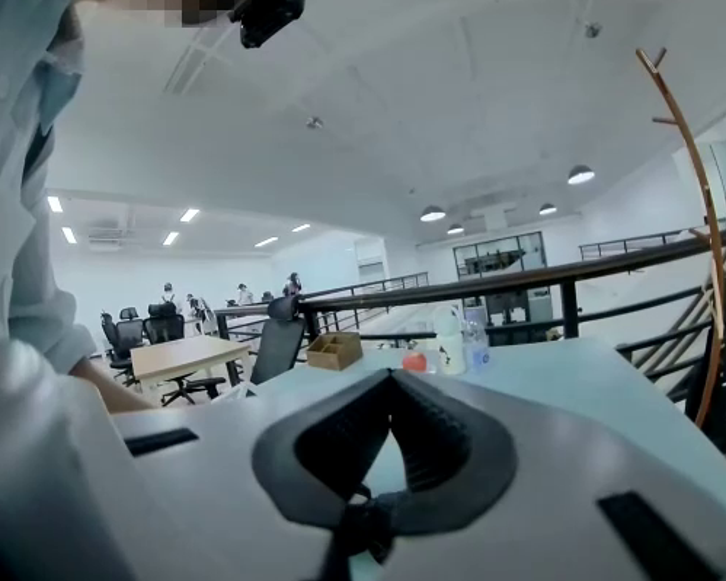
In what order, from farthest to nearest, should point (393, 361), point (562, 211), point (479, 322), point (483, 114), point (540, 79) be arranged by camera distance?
point (562, 211) → point (483, 114) → point (540, 79) → point (393, 361) → point (479, 322)

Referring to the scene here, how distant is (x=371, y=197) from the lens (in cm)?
449.0

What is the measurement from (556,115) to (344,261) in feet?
18.768

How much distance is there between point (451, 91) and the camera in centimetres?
217.4

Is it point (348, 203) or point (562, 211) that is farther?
point (562, 211)

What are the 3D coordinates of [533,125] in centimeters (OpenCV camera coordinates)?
(303.0, -294.1, 255.7)

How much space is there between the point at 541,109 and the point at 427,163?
2431 millimetres

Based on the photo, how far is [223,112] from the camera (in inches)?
78.89

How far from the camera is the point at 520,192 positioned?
4785 mm

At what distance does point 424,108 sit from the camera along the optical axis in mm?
2544

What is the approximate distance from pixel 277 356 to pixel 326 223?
111.56 inches

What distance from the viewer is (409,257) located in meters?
6.144

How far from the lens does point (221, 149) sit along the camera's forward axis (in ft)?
7.029

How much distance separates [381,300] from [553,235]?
6930 mm

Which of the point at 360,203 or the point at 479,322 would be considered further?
the point at 360,203

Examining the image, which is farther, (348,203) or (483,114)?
(348,203)

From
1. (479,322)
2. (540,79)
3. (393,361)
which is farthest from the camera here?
(540,79)

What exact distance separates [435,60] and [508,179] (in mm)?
3834

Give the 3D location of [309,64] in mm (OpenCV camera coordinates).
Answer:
(-716, -2486, 1717)

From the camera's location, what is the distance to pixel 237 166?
2351 millimetres

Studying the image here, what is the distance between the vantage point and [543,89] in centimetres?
178.3

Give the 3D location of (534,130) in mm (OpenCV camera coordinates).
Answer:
(3146, -2941, 2652)

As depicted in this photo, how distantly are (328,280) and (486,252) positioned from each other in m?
4.645
